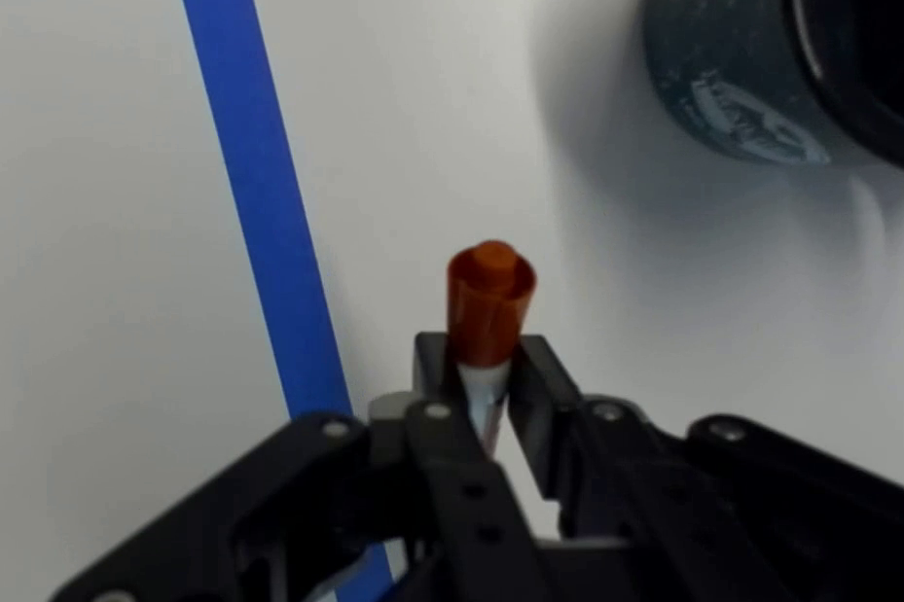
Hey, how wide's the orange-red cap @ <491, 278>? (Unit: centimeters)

1.6 cm

